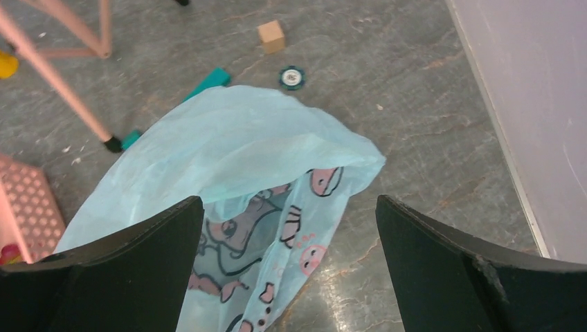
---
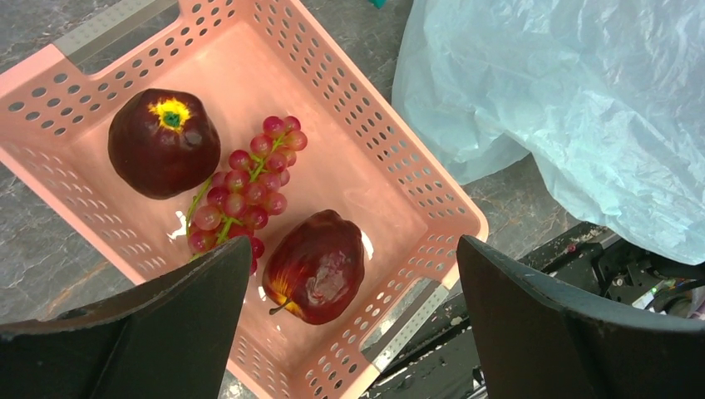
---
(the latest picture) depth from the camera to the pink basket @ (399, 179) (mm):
332
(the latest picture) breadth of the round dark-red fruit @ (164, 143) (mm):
72
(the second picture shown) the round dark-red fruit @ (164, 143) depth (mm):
228
